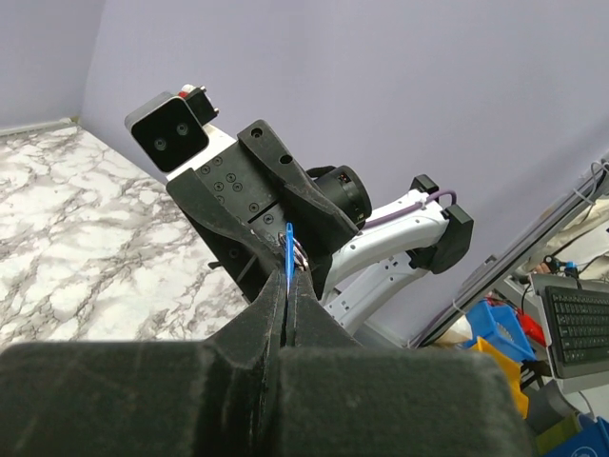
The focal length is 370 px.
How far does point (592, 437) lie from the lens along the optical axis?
6.187 feet

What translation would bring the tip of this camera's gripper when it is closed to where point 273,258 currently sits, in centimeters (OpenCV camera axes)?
(-1.0, -0.7, 2.8)

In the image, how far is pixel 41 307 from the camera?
55.5 centimetres

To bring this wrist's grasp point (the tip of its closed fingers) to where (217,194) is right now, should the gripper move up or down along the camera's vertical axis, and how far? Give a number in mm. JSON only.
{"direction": "up", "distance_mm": 44}

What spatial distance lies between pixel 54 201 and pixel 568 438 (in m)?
2.625

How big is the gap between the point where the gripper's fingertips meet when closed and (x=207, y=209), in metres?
0.093

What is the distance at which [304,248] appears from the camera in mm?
246

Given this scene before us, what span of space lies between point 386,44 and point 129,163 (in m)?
0.656

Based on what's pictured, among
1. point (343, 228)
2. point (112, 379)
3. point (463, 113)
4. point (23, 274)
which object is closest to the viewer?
point (112, 379)

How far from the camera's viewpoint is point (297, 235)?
0.807 feet

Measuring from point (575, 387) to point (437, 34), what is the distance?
25.12 inches

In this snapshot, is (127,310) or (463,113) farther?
(463,113)

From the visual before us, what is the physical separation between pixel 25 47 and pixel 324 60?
1.939ft

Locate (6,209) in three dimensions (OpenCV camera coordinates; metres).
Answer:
(-0.527, -0.041, 0.646)

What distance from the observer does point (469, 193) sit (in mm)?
758

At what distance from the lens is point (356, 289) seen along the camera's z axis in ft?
1.914

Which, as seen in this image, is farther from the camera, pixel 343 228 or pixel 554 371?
pixel 554 371

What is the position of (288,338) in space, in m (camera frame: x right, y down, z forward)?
(-0.004, 0.024, 0.083)

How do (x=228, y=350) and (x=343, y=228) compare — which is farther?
(x=343, y=228)

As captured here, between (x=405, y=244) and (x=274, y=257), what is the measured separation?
0.305 m

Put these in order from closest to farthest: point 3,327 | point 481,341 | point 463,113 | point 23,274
point 3,327, point 23,274, point 463,113, point 481,341

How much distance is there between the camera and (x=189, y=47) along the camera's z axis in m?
0.804

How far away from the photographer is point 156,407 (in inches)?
1.17

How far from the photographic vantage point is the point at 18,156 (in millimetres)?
747

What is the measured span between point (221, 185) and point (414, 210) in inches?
11.04

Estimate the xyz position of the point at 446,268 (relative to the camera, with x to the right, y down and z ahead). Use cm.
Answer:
(19.8, 4.9, 52.5)

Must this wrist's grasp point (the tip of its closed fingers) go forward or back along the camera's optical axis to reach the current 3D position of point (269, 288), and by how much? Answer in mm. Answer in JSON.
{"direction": "back", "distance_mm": 28}
